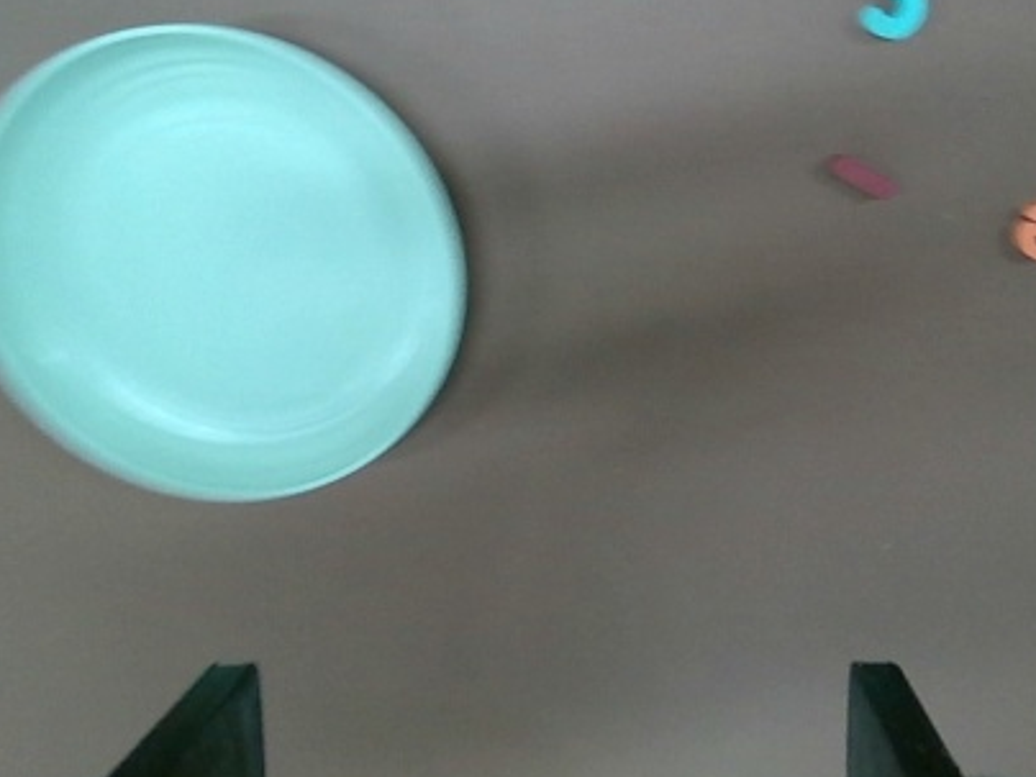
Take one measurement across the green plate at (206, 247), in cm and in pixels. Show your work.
Actual span ≈ 19.7 cm
Edges: (207, 26), (207, 498)
Span in pixels = 498 − 26 = 472 px
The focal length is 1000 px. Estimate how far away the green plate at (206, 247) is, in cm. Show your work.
Depth = focal length × actual span / span in pixels = 1000 × 19.7 / 472 = 41.7 cm
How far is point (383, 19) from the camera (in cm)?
39.4
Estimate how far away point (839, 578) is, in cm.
47.6
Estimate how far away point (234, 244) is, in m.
0.413
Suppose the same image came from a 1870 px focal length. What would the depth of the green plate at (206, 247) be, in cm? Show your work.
Depth = focal length × actual span / span in pixels = 1870 × 19.7 / 472 = 78.0 cm
